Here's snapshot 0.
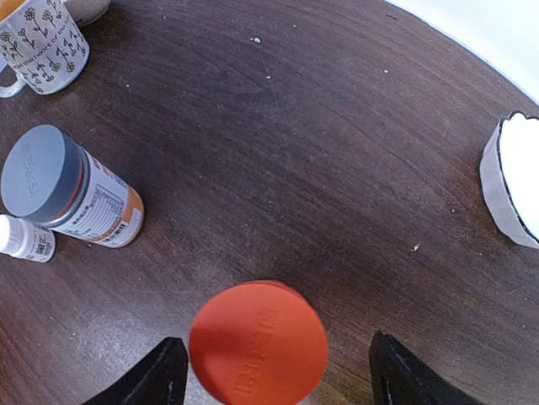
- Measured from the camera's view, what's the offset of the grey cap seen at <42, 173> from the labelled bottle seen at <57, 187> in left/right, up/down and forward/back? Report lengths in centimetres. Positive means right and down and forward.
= (-1.1, -0.7, 0.0)
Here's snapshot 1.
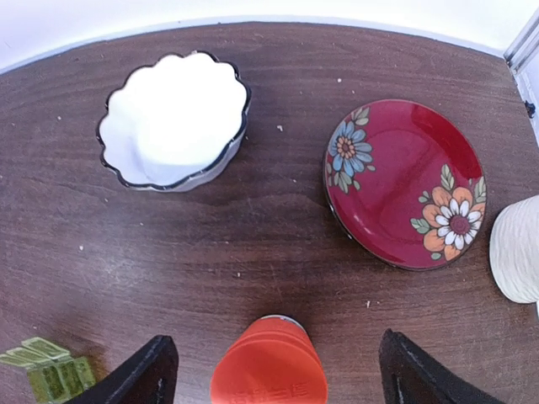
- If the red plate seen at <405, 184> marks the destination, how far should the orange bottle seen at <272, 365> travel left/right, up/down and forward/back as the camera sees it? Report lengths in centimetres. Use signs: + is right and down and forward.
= (11.6, -8.2, 12.7)
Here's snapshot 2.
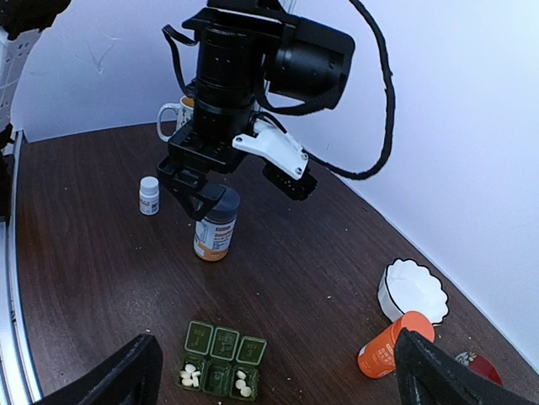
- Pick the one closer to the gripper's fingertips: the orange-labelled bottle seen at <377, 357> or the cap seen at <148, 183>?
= orange-labelled bottle
